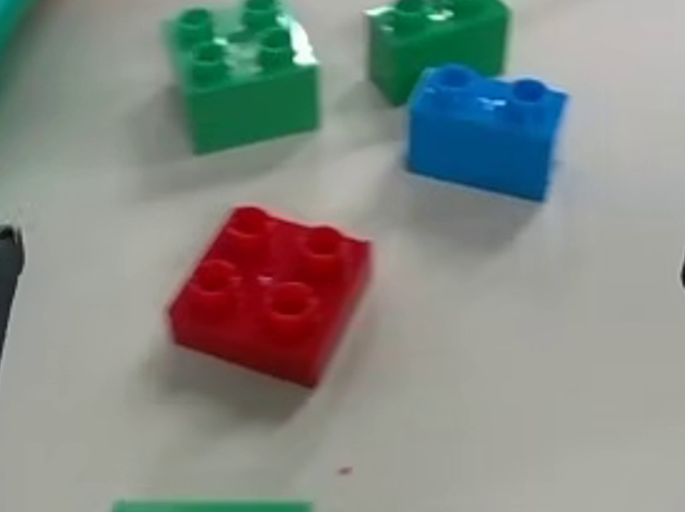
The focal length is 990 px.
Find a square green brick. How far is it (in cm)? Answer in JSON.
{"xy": [243, 63], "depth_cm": 23.7}
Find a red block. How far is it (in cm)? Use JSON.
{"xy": [271, 295], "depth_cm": 19.1}
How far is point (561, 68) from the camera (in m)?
0.26
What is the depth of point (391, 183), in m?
0.23
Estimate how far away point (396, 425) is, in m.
0.19
